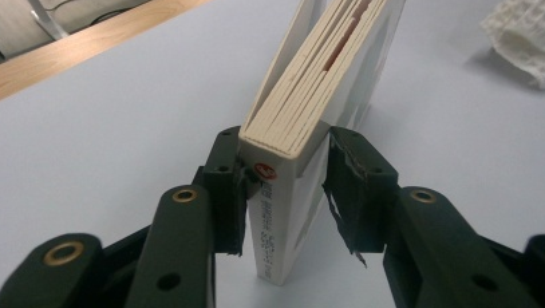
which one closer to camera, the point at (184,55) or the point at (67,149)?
The point at (67,149).

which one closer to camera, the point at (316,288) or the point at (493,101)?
The point at (316,288).

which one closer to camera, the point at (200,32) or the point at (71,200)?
The point at (71,200).

